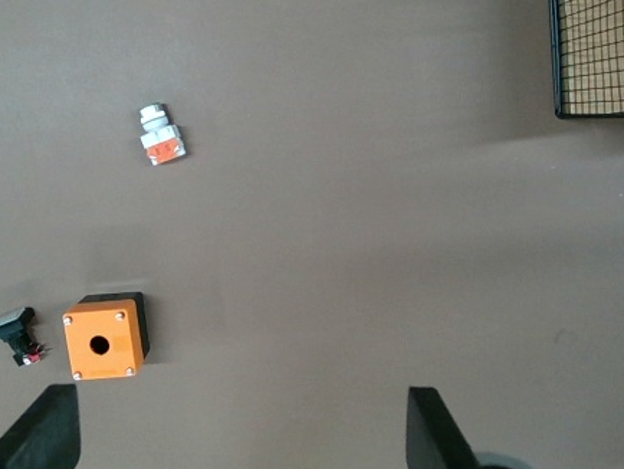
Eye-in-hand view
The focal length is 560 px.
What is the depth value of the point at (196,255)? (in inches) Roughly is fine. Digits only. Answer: 25
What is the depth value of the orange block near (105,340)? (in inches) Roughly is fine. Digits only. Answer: 24
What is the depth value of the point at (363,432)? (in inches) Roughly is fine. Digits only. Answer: 27
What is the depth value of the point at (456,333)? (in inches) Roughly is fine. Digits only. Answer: 26
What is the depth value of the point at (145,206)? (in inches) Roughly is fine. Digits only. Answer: 25
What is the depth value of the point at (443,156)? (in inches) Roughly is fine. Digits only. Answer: 25
